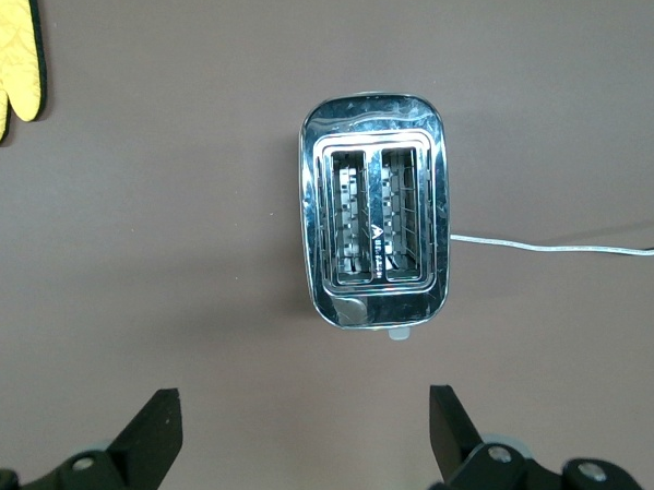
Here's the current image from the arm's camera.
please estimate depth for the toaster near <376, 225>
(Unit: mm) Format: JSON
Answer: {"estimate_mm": 443}
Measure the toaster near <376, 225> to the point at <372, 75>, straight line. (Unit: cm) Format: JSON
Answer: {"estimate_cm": 26.1}
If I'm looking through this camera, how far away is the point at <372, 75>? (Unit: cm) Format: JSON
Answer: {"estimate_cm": 58.8}
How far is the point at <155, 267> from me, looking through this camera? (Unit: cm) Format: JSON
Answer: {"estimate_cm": 63.8}
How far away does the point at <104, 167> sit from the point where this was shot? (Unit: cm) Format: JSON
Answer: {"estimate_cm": 61.9}
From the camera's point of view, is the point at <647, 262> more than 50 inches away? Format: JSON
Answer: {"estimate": false}
